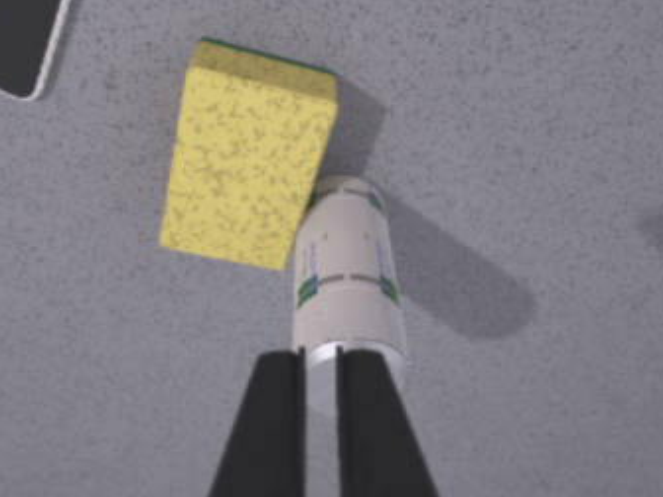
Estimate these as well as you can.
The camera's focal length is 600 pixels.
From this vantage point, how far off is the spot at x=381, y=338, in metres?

I'd say 0.257 metres.

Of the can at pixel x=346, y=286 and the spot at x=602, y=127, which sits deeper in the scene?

That would be the spot at x=602, y=127.

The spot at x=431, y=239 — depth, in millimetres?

I'd estimate 388 millimetres.

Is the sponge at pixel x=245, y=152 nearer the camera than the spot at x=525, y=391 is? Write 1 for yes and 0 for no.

1

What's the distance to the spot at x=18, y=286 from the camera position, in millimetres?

404 millimetres from the camera.

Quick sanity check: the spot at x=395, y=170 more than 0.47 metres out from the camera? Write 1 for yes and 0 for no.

0

